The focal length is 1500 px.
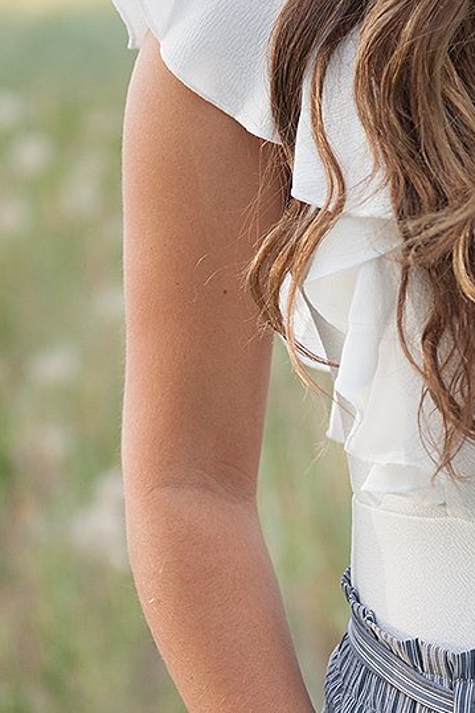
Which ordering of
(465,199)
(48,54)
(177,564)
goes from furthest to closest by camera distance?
(48,54)
(177,564)
(465,199)

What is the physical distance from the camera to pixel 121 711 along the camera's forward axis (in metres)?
2.65

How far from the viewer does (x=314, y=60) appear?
39.8 inches

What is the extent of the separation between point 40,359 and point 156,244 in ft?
8.33

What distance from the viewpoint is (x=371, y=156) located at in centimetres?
101

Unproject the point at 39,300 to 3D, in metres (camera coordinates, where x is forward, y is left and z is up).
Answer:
(4.12, 0.54, 0.15)

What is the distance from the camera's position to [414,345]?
1035mm

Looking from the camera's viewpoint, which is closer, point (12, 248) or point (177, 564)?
point (177, 564)

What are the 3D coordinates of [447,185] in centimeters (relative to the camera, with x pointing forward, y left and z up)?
(97, -14, 11)

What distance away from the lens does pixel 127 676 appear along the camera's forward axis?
2711 millimetres

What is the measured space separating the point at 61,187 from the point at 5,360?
0.95m

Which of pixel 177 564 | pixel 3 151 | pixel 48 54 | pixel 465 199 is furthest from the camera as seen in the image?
pixel 48 54

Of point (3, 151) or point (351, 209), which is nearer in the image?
point (351, 209)

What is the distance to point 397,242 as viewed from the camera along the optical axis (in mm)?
998

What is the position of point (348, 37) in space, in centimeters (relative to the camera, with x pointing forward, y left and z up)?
(101, -7, 21)

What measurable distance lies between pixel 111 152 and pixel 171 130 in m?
3.94

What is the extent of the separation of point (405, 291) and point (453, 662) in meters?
0.26

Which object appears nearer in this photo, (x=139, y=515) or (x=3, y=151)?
(x=139, y=515)

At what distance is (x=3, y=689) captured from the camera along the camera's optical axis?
8.78 ft

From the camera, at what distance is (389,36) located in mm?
983

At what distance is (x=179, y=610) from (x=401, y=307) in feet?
1.01

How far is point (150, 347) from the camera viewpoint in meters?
1.10

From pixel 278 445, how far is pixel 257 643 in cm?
223
